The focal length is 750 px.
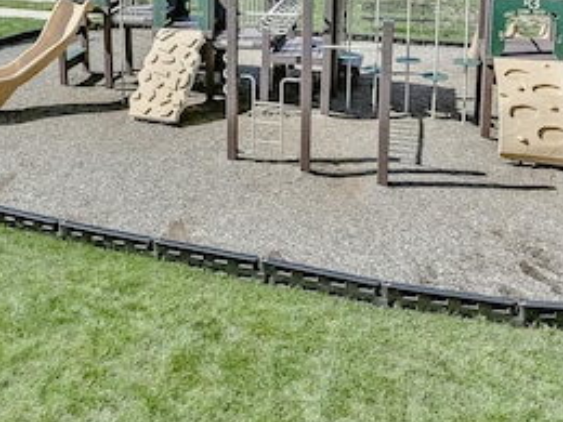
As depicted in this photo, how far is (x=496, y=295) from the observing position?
21.5ft

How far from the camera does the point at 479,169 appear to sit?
922cm

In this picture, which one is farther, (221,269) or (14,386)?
(221,269)

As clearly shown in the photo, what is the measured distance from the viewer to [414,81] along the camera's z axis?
13019 millimetres

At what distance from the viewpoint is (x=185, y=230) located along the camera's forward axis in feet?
24.1

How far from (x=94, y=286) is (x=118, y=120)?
4699 millimetres

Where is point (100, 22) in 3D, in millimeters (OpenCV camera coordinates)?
(-3018, -3150, 12003)

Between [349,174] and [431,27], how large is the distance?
10186 millimetres

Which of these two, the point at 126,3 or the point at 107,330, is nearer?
the point at 107,330

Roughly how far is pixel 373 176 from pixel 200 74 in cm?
523

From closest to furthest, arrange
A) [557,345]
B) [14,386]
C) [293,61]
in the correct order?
[14,386], [557,345], [293,61]

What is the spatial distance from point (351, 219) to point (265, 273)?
1.57 m

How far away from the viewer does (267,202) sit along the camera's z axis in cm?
805

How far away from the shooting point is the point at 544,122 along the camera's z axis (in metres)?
9.07

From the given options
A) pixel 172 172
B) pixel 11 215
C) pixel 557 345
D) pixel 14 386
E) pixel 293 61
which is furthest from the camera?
pixel 293 61

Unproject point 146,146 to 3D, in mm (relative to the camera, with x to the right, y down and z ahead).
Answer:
(-1743, -831, 9472)

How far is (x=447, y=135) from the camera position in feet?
34.1

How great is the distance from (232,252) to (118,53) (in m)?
8.81

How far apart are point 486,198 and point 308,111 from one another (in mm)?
2074

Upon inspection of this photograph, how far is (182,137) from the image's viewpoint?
9862 mm

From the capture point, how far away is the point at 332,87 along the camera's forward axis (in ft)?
39.3

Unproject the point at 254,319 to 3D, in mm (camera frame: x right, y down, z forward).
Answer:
(-231, 810, 5911)

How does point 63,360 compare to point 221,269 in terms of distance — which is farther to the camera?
point 221,269
